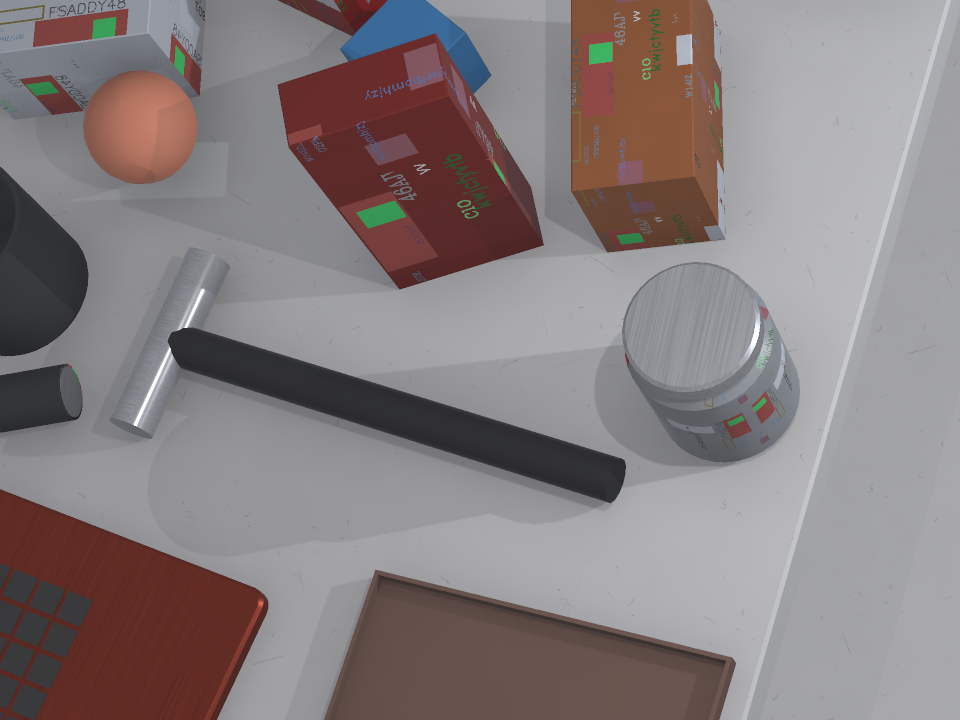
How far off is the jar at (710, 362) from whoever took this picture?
4.4 ft

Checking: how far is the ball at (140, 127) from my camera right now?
5.0 ft

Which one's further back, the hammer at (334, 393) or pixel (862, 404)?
pixel (862, 404)

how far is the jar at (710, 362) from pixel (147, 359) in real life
1.2 ft

